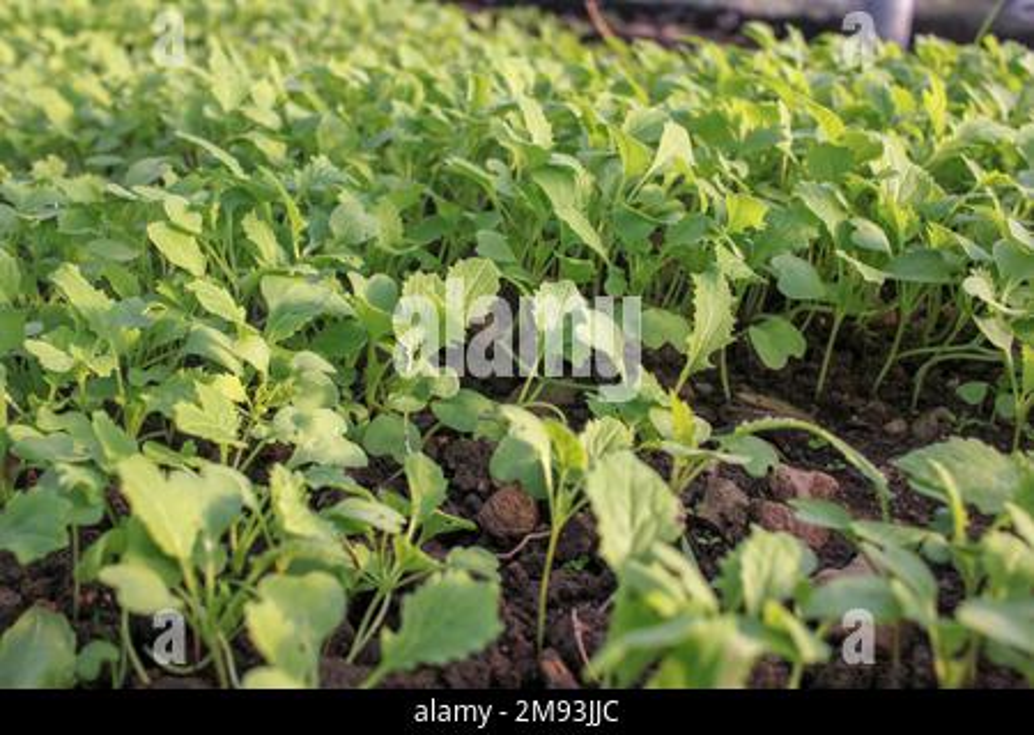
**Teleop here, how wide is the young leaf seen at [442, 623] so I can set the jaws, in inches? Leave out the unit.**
0.7

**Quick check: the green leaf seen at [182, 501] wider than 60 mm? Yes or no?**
no

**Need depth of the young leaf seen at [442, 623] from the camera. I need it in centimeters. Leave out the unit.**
42.7

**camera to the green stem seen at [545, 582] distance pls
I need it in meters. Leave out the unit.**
0.483

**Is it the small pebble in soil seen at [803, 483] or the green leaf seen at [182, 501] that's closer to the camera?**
green leaf

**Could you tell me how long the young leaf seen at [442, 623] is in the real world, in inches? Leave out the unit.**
1.2

